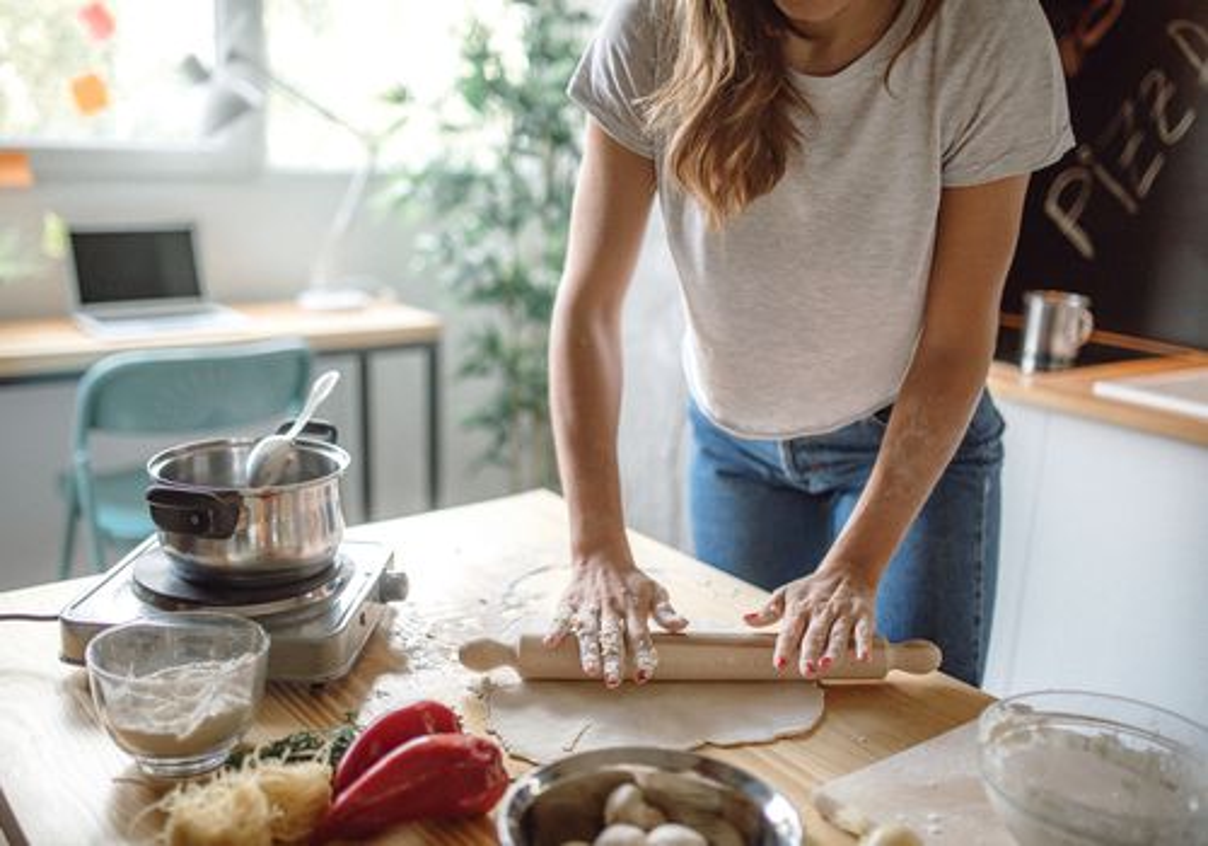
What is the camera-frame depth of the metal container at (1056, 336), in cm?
198.0
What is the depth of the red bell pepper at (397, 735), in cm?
80.1
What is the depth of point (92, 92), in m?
2.588
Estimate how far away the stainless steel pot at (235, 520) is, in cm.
95.0
